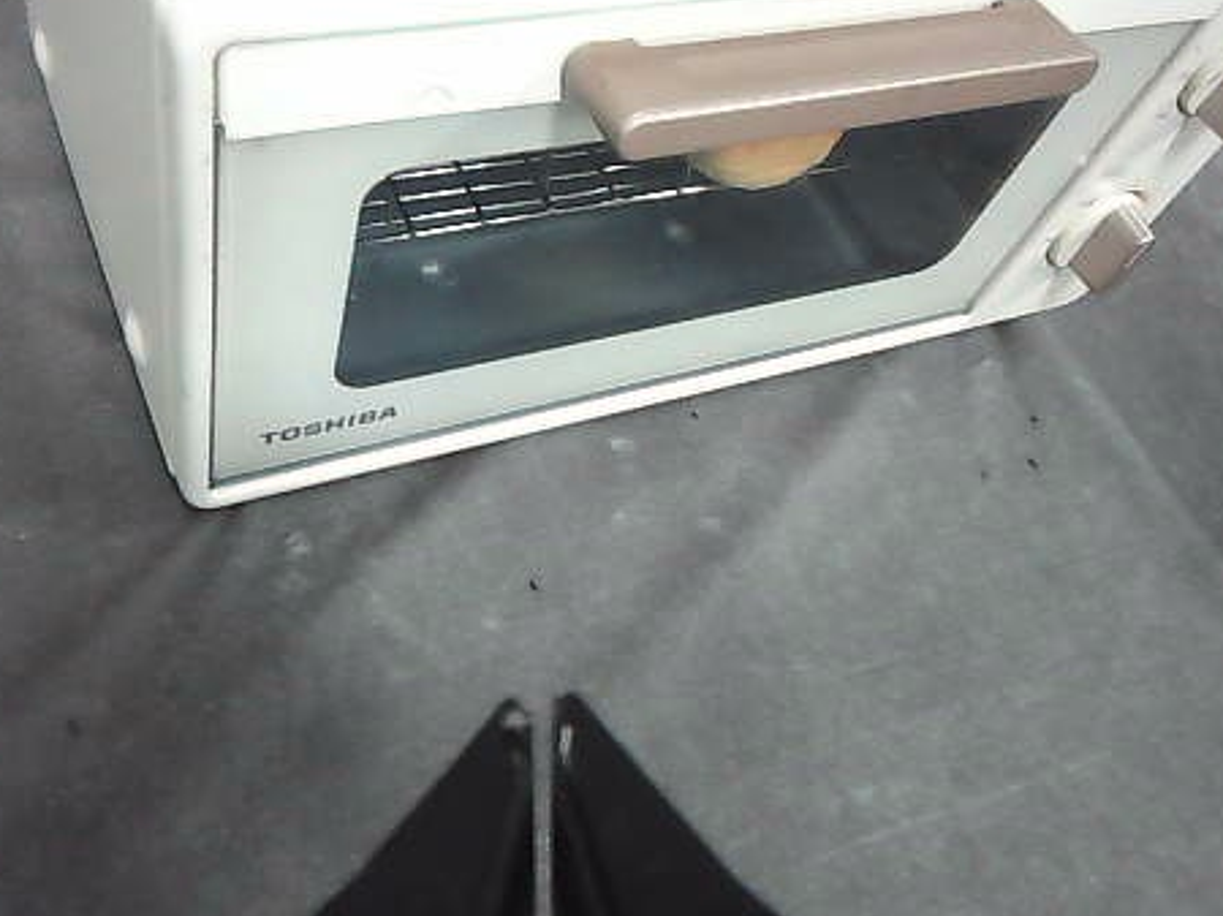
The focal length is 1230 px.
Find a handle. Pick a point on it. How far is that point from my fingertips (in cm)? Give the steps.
Where the fingertips would meet: pixel (543, 688), depth ~ 13.3 cm
Handle: pixel (667, 99), depth ~ 25.9 cm
Ahead = object depth - fingertip depth = 25.9 - 13.3 = 12.6 cm
Right of the fingertips ~ 2.6 cm
Down from the fingertips ~ -9.8 cm
Total distance = sqrt(ahead**2 + right**2 + down**2) = sqrt(12.6**2 + 2.6**2 + (-9.8)**2) = 16.2 cm
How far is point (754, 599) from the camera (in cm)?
42.6
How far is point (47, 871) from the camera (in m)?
0.327
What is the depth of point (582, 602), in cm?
41.0
